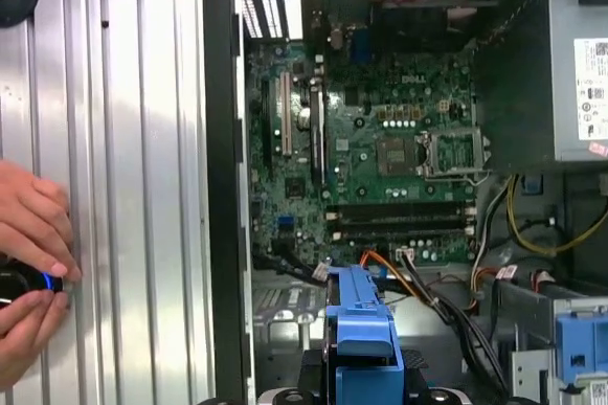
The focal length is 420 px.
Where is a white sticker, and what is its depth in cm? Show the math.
Position in the image: (601, 59)
Endpoints: (602, 39), (607, 139)
Apparent size = sqrt((607 - 602)^2 + (139 - 39)^2) = 100 px
Actual size ≈ 7.8 cm
Depth = focal length * actual size / apparent size = 420 * 7.8 / 100 = 32.8 cm
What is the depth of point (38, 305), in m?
0.409
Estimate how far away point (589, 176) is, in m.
0.424
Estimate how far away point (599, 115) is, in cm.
31.6
